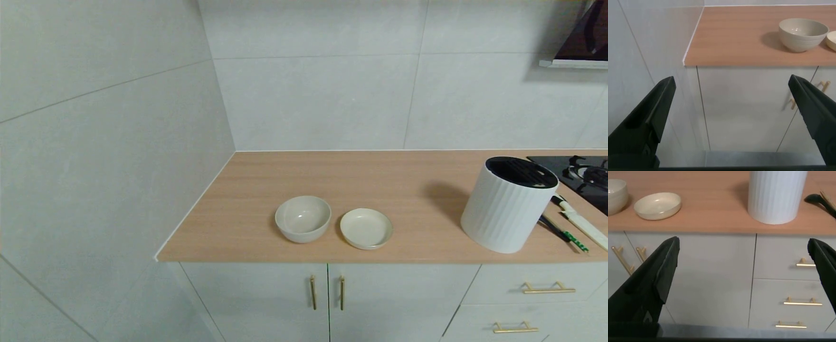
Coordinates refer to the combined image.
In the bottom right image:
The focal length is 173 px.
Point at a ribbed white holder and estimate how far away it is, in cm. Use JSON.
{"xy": [778, 187], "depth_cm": 36.9}
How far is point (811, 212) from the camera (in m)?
0.473
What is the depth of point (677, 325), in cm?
96.1
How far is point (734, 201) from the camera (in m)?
0.511
